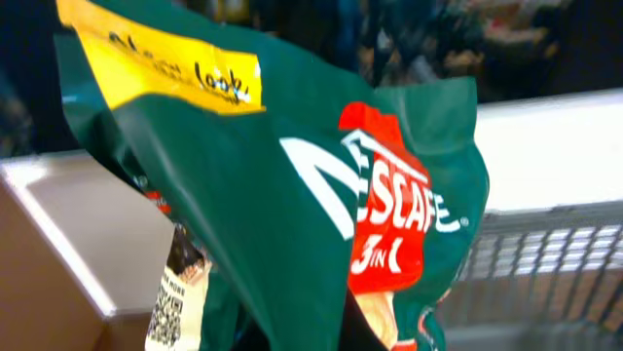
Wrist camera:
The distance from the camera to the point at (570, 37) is 44.2 centimeters.
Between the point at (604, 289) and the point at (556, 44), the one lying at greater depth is the point at (604, 289).
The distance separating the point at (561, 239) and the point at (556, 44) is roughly 29.6 centimeters.
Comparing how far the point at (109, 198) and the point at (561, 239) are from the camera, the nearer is the point at (561, 239).
